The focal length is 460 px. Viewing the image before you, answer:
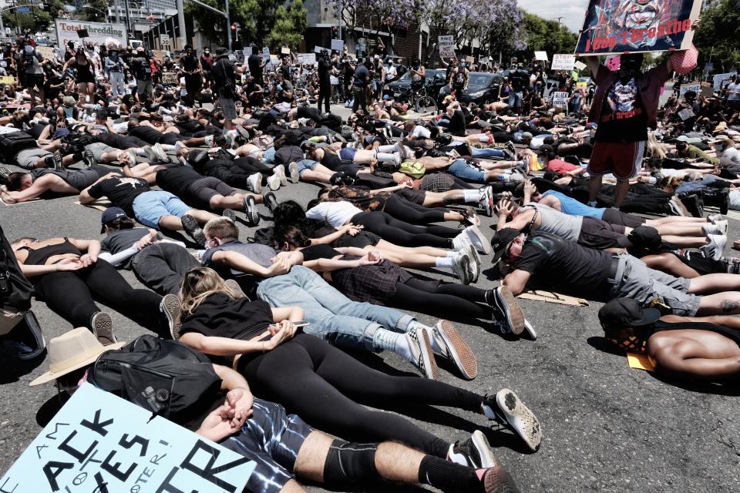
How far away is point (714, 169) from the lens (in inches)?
363

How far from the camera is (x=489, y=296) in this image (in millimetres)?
3885

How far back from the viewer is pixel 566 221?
504 cm

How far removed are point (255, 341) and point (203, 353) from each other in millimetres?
327

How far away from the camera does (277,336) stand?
2.82 metres

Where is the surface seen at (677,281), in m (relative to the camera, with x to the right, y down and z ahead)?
(2.85, 0.32, 4.23)

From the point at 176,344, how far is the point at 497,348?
2503 millimetres

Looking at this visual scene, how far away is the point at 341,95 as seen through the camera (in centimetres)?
2197

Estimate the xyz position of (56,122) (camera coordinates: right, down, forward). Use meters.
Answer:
(-7.36, -2.91, 10.73)

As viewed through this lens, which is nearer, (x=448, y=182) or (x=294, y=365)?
(x=294, y=365)

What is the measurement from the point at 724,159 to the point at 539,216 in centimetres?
754

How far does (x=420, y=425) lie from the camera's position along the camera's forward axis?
2957mm

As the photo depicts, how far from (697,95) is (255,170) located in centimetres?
1808

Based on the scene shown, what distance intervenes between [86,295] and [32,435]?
4.60ft

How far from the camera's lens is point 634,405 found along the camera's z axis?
3.15 m

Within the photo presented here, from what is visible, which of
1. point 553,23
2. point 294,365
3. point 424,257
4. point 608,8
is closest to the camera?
point 294,365

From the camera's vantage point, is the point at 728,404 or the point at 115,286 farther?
the point at 115,286

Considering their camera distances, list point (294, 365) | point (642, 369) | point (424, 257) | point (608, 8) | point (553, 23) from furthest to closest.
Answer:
point (553, 23), point (608, 8), point (424, 257), point (642, 369), point (294, 365)

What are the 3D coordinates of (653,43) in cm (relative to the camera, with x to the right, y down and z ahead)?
(373, -267, 600)

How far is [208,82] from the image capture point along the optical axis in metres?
20.0

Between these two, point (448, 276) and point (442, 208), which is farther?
point (442, 208)

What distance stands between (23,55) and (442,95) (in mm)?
13877

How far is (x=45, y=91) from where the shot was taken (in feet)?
49.6
